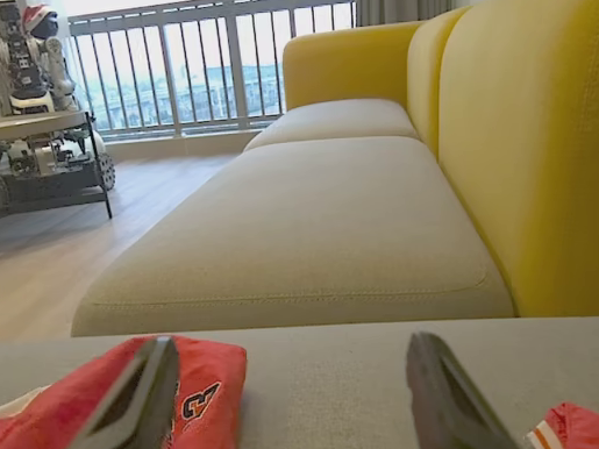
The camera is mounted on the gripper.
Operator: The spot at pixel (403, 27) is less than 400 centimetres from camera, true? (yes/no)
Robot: yes
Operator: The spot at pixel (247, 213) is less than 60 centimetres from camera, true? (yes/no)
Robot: no
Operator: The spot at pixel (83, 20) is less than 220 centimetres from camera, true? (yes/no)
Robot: no
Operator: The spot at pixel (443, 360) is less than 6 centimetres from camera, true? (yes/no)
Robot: no
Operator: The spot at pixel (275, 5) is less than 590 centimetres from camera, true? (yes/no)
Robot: yes
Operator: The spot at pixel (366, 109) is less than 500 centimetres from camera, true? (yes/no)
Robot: yes
